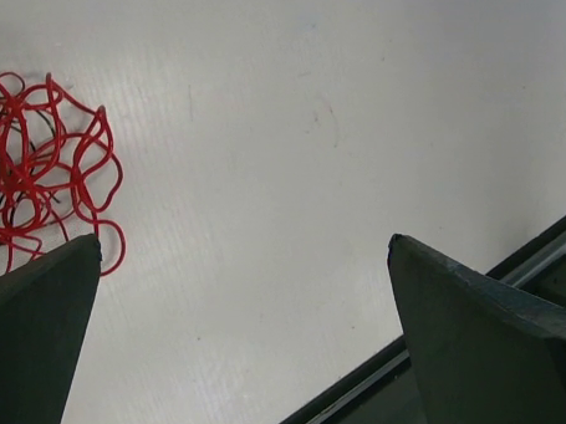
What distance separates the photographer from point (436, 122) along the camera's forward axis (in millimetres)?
460

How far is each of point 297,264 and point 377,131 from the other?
132 mm

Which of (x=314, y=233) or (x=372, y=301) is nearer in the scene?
(x=314, y=233)

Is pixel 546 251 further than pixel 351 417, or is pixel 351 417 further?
pixel 546 251

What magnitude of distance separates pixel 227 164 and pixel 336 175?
0.102 meters

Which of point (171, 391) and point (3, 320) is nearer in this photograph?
point (3, 320)

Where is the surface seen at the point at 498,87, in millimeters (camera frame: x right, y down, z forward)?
(219, -127, 506)

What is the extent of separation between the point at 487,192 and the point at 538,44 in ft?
0.560

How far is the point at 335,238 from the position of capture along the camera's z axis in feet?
1.354

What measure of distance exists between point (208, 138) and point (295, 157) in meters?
0.076

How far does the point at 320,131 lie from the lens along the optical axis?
1.257 feet

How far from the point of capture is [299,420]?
16.88 inches

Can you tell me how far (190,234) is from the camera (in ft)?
1.096

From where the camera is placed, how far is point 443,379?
0.113 m

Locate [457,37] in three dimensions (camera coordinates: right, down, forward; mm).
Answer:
(161, -162, 456)

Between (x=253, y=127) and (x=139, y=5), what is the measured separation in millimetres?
111

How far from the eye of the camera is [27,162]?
0.820ft

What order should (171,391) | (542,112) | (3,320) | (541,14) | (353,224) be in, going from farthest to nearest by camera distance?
(542,112), (541,14), (353,224), (171,391), (3,320)

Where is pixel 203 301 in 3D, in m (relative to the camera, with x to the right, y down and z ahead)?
(-0.057, 0.064, 0.350)

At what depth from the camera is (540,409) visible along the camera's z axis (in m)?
0.077

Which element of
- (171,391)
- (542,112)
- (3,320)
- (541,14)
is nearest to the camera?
(3,320)

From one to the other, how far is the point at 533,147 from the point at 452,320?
0.526 metres

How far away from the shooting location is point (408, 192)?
1.493ft
